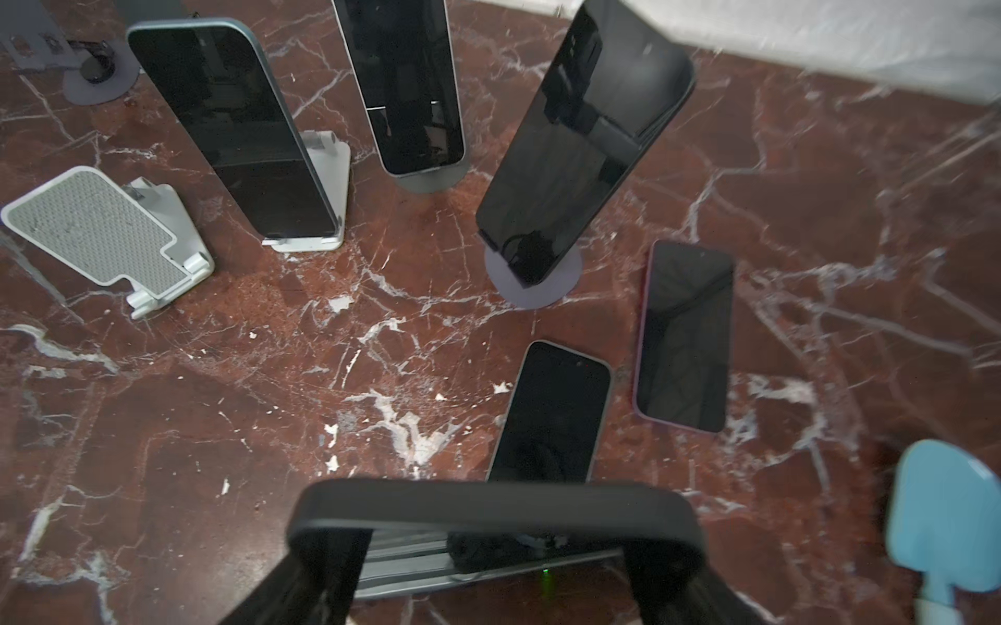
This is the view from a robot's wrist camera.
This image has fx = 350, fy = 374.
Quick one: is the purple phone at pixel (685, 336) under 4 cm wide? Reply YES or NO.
NO
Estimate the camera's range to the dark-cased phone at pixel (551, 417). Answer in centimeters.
around 27.3 cm
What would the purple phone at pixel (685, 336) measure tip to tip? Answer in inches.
around 5.8 in
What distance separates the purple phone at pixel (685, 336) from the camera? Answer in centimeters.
around 29.0 cm
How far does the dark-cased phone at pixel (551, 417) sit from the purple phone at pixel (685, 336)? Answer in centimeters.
around 12.9 cm
